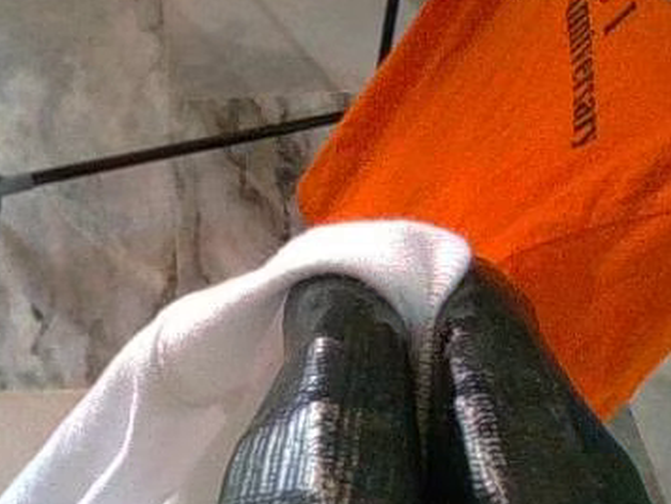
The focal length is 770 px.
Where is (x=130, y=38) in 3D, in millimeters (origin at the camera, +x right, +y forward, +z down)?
(-296, 1104, -307)

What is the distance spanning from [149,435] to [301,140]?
1023 millimetres

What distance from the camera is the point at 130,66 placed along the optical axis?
3.528ft

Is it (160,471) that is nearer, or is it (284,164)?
(160,471)

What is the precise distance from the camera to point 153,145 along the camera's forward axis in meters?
1.017

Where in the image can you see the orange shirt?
[626,91]

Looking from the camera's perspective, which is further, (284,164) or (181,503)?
(284,164)

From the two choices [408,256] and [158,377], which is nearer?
[408,256]

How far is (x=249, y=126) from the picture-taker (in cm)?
109.7

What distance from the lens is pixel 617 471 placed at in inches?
2.49

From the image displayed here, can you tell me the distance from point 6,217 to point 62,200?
68mm

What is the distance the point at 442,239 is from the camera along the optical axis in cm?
8.7

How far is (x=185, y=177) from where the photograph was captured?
1006 millimetres

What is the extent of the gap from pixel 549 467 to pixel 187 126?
40.76 inches

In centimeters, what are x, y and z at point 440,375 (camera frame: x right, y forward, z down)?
(1.0, 7.3, 1.2)

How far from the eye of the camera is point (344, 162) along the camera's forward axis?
723 millimetres

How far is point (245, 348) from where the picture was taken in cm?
10.3

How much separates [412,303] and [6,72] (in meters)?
1.039
